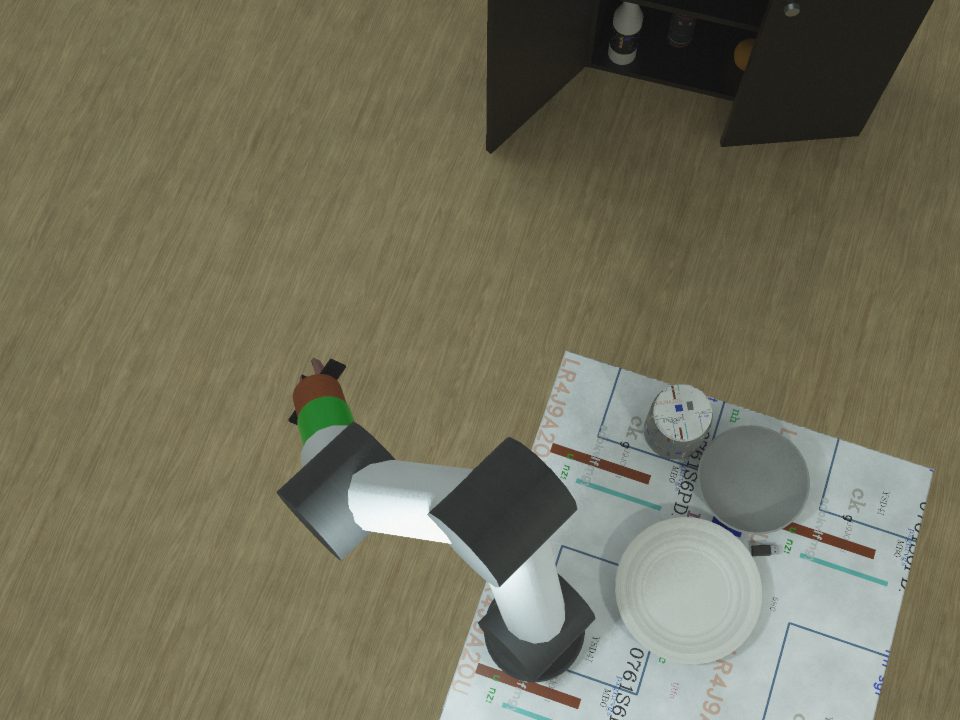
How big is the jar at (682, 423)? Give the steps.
True size ≈ 8.4 cm
Endpoints: (650, 407), (705, 435)
Size in the image = √((705 - 650)² + (435 - 407)²) = 62 px
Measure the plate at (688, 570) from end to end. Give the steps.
True size ≈ 19.9 cm
Endpoints: (688, 517), (688, 663)
Size in the image = 663 - 517 = 146 px
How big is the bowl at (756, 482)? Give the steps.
True size ≈ 15.6 cm
Endpoints: (713, 439), (793, 519)
Size in the image = √((793 - 713)² + (519 - 439)²) = 113 px
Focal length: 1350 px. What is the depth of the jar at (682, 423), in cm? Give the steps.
Distance from the camera = focal length · true size / size in the image = 1350 · 8.4 / 62 = 182.9 cm
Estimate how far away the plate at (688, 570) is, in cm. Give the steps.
Distance from the camera = focal length · true size / size in the image = 1350 · 19.9 / 146 = 184.0 cm
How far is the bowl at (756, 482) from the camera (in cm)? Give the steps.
Distance from the camera = focal length · true size / size in the image = 1350 · 15.6 / 113 = 186.4 cm
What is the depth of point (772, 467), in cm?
192.4
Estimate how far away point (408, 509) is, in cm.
138.9
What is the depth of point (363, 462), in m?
1.441
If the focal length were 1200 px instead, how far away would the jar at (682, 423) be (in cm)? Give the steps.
Distance from the camera = focal length · true size / size in the image = 1200 · 8.4 / 62 = 162.6 cm
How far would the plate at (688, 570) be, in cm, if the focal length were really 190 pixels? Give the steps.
Distance from the camera = focal length · true size / size in the image = 190 · 19.9 / 146 = 25.9 cm
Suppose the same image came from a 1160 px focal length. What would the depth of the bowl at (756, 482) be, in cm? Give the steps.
Distance from the camera = focal length · true size / size in the image = 1160 · 15.6 / 113 = 160.1 cm
